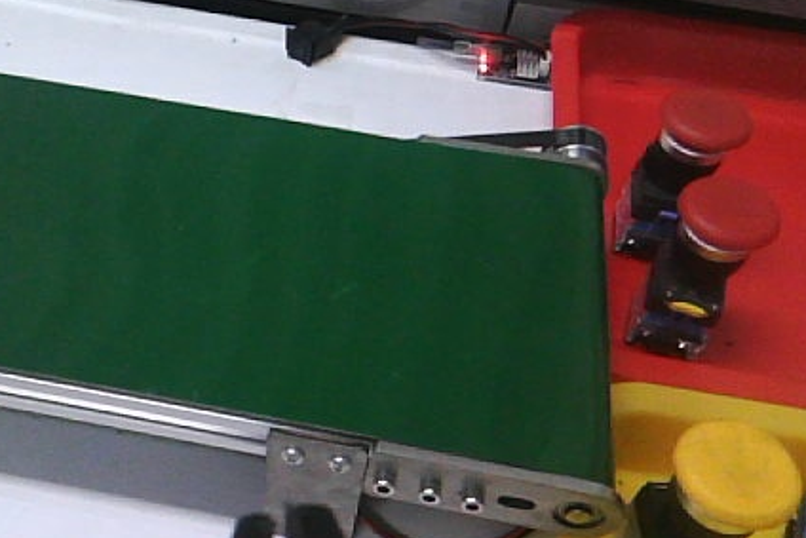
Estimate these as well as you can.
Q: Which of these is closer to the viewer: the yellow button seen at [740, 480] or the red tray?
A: The yellow button is in front.
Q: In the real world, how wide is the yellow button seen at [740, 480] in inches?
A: It's about 1.5 in across.
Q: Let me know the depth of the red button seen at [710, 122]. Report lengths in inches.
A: About 15.5 in.
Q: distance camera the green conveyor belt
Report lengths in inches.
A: I'd say 13.4 in.
